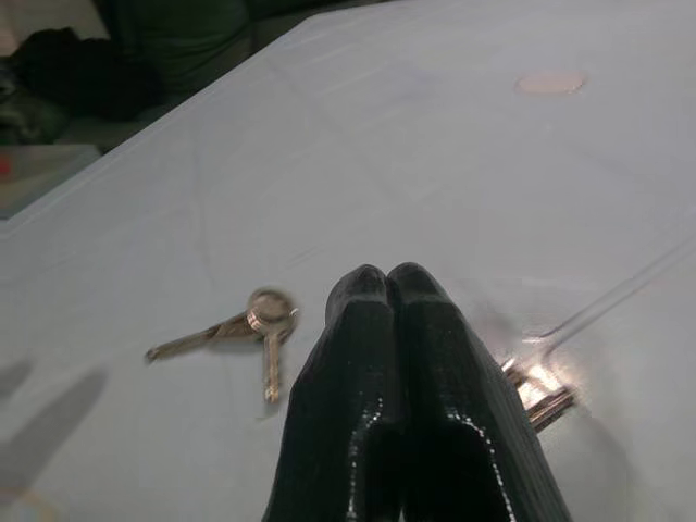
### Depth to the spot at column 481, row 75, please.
37.8 centimetres

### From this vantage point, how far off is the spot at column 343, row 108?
38.7 centimetres

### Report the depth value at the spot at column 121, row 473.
15.9 centimetres

